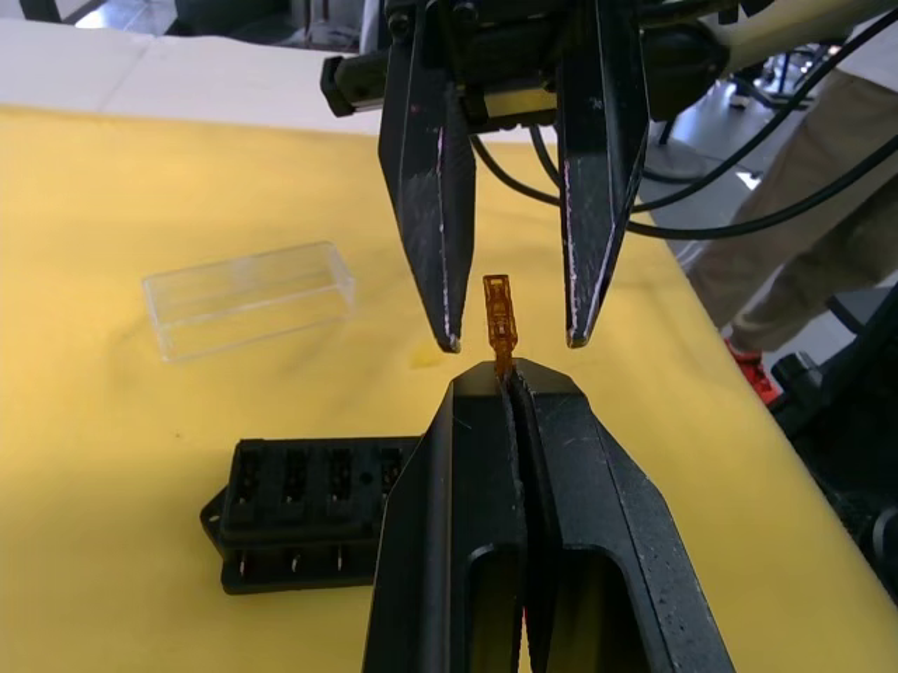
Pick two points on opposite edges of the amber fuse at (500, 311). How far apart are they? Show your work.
Physical size ≈ 1.6 cm
Edge pixels: (497, 276), (506, 373)
Apparent size = √((506 − 497)² + (373 − 276)²) = 97 px
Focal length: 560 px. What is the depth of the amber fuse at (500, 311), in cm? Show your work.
Distance = focal length × physical size ÷ apparent size = 560 × 1.6 ÷ 97 = 9.2 cm
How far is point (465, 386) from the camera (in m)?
0.082
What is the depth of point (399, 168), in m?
0.105
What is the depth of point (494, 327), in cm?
8.9
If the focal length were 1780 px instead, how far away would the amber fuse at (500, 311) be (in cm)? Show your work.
Distance = focal length × physical size ÷ apparent size = 1780 × 1.6 ÷ 97 = 29.4 cm
